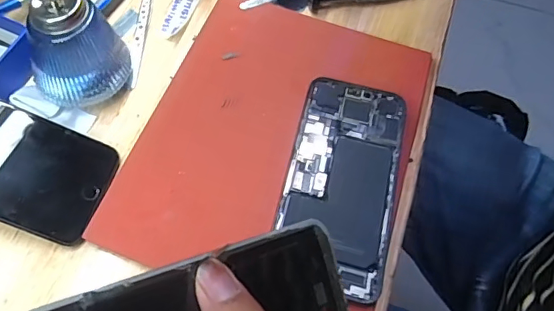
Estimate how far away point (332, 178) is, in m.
0.354
